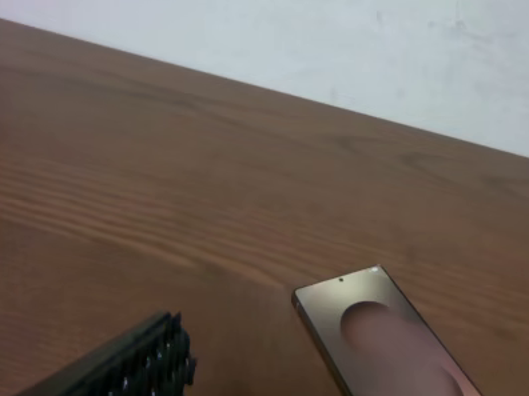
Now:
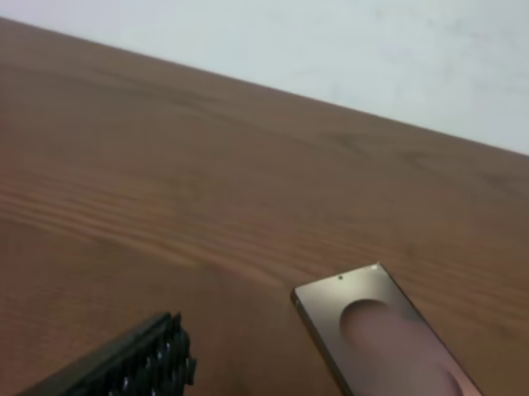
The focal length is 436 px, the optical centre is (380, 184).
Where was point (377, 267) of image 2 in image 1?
[377, 269]
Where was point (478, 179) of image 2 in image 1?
[478, 181]
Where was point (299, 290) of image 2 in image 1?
[300, 291]
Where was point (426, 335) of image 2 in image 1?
[427, 337]
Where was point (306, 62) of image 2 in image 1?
[306, 64]
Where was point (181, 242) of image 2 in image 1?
[181, 243]
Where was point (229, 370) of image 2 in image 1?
[229, 371]
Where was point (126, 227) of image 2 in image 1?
[126, 228]
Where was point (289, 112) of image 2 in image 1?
[289, 114]
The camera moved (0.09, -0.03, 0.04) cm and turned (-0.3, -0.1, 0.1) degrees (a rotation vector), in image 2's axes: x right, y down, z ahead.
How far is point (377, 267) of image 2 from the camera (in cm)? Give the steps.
Same point in image 1: (377, 269)
Lens distortion: small
Without the rotation = (377, 269) rotated by (0.3, 0.1, -0.1) degrees = (378, 267)
Disparity in x = 378 − 377 = 1 px, too small to triangulate
Depth by eye ≈ 33.9 cm
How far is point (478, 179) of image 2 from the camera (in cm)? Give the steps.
Same point in image 1: (478, 181)
Lens distortion: small
Without the rotation = (478, 181) rotated by (0.3, 0.1, -0.1) degrees = (479, 179)
Disparity in x = 479 − 478 = 1 px, too small to triangulate
Depth by eye ≈ 53.3 cm
